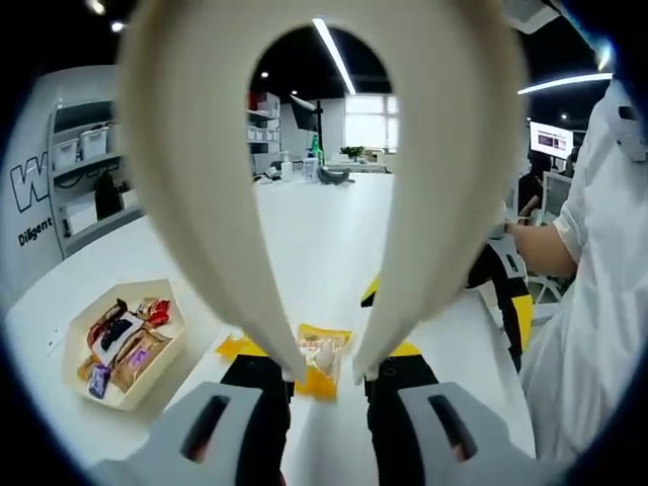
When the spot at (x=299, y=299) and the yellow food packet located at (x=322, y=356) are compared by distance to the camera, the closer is the yellow food packet located at (x=322, y=356).
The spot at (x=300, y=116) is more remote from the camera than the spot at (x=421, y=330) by 1500 mm.
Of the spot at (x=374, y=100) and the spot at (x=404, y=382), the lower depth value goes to the spot at (x=404, y=382).
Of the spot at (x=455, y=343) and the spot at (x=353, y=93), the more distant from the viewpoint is the spot at (x=353, y=93).
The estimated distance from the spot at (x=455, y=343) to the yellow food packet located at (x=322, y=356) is 133 mm.
